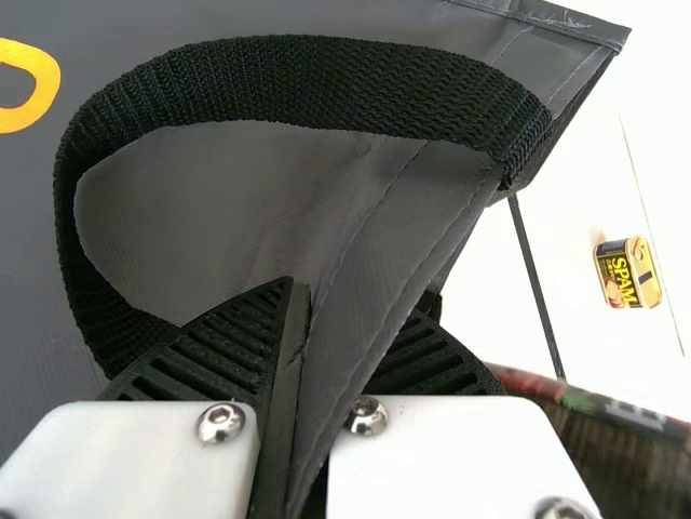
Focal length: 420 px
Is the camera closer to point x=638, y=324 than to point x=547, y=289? no
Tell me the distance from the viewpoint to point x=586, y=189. 59.2 centimetres
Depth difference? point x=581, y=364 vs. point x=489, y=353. 7.3 centimetres
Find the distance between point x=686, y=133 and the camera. 60.0 centimetres
